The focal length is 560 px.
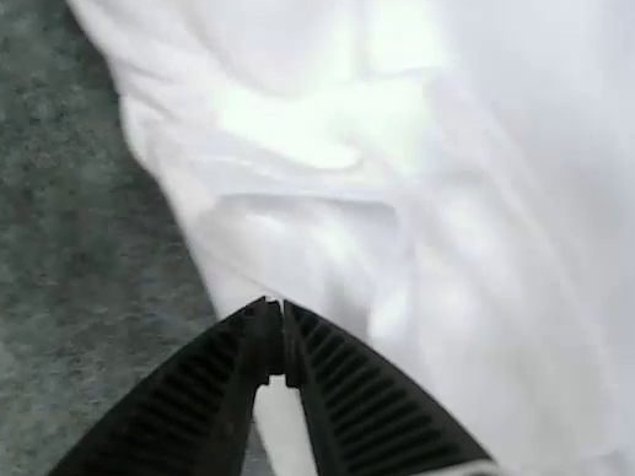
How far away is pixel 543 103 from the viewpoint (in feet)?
0.441

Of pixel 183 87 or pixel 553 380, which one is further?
pixel 553 380

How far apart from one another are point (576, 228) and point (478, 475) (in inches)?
3.52

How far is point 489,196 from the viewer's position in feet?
0.468

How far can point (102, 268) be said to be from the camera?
0.516 ft

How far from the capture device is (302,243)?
145 millimetres

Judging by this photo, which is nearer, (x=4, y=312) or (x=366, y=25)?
(x=366, y=25)

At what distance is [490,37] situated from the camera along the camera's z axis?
129mm

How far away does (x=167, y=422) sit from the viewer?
9.2 centimetres

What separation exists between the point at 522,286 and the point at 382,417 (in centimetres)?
7.5

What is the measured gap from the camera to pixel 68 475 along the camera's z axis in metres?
0.081

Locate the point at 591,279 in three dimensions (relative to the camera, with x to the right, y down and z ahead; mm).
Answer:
(75, 11, 153)

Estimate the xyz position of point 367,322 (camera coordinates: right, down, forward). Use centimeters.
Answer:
(1.4, 2.3, 15.2)

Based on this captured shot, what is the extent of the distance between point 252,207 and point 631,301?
10.8 cm

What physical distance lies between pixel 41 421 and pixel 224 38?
0.136 m

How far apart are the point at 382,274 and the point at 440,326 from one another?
0.024m

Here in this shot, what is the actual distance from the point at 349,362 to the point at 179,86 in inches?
2.95

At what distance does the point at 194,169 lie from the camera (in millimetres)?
137

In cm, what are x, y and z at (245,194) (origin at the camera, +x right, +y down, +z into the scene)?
(-1.8, -1.1, 13.9)

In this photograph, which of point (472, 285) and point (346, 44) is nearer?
point (346, 44)

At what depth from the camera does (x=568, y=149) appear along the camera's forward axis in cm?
13.9
